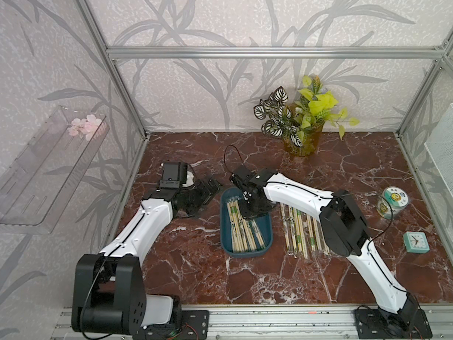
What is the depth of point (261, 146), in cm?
117.9
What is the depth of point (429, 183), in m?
1.094
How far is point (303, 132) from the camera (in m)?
0.957
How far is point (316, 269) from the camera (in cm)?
85.3
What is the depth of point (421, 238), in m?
0.891
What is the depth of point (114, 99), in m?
1.053
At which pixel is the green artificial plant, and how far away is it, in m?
(313, 107), 0.979 m
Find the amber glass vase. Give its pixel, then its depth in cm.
(309, 138), 118.4 cm
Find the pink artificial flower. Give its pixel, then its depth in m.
(86, 128), 0.777 m
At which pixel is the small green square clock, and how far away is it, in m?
(414, 242), 0.882 m
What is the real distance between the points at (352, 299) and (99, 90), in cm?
107.1
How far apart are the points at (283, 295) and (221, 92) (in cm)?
77.7
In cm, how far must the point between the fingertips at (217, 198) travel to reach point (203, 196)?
10.1
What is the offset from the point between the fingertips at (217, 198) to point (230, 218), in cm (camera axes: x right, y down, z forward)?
3.4, 8.1, 6.8
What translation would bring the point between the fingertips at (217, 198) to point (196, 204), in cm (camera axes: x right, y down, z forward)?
-4.1, 0.0, -11.1
